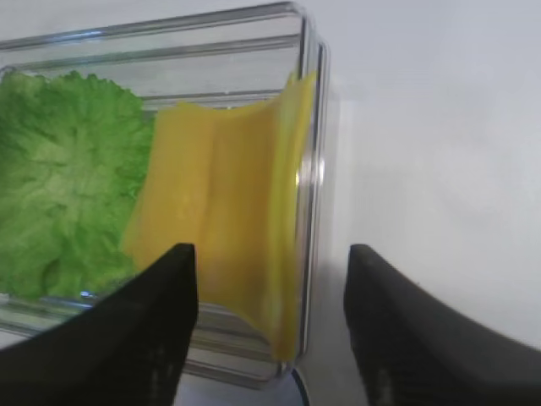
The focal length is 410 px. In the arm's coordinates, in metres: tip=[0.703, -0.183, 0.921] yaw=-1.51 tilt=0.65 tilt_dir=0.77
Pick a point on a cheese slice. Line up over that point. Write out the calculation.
Cheese slice: at (218, 194)
Going straight down, the gripper lands at: (296, 269)
Error right in the image: about -0.047 m
Error up in the image: about 0.030 m
Image right, in the arm's axes = (cos(yaw), sin(yaw)) = (cos(-1.51), sin(-1.51)) = (0.061, -0.998)
Image up, in the arm's axes = (-sin(yaw), cos(yaw)) = (0.998, 0.061)
Move = error right * image right + error up * image up = -0.047 * (0.061, -0.998) + 0.030 * (0.998, 0.061) = (0.027, 0.049) m
Goal = tip + move = (0.703, -0.183) + (0.027, 0.049) = (0.730, -0.134) m
Distance to move = sqrt(0.027^2 + 0.049^2) = 0.056 m
Already lined up (within 0.02 m)? 0.056 >= 0.02, so no
